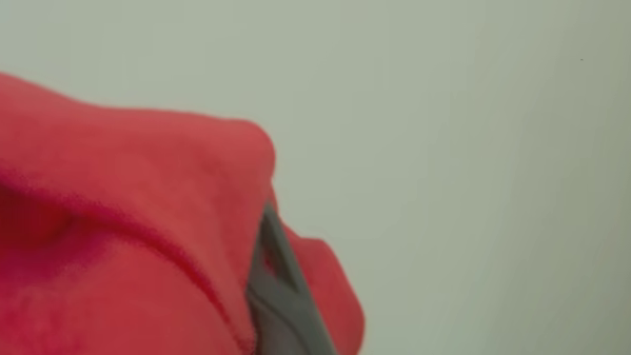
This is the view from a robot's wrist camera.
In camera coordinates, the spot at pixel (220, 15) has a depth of 49 centimetres.
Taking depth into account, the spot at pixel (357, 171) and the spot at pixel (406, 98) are 9 centimetres apart.
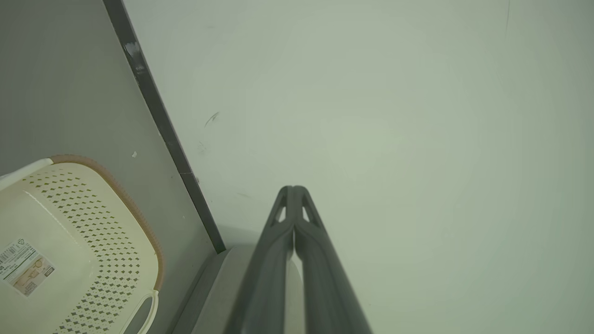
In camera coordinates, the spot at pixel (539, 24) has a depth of 38 centimetres.
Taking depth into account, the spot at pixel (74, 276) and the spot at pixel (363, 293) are 87 centimetres apart.
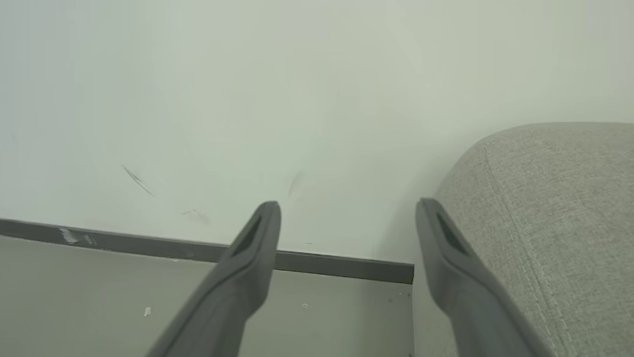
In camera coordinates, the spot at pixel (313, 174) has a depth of 47 centimetres.
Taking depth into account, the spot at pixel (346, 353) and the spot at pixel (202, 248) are 30 centimetres apart.
